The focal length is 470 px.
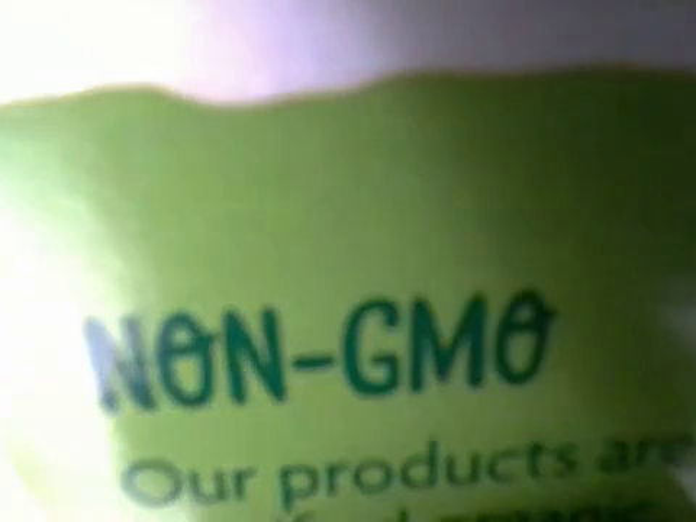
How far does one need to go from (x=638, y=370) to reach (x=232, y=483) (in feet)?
0.091

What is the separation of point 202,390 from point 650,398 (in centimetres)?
2.9

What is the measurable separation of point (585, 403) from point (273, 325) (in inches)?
0.82

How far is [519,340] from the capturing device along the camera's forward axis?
29 mm

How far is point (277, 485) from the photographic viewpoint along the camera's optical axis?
0.103 feet

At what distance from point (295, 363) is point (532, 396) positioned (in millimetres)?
15

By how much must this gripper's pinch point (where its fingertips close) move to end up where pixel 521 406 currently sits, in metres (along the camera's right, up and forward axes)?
(-0.003, 0.011, -0.079)

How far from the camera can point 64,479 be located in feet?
0.104

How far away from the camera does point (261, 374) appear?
1.16 inches

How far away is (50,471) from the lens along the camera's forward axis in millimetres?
32

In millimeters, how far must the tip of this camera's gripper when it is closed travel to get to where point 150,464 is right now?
83

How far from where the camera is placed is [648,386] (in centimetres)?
3.0

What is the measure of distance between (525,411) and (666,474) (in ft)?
0.039

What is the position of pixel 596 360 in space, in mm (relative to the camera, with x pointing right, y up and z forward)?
(16, -6, 29)

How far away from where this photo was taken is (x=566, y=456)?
0.031 metres

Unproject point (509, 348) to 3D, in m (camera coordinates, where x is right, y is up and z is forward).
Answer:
(0.010, -0.006, 0.029)

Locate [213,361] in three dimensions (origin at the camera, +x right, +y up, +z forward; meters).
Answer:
(-0.008, -0.006, 0.030)

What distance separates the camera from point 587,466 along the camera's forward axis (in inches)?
1.23

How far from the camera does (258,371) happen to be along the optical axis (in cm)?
2.9
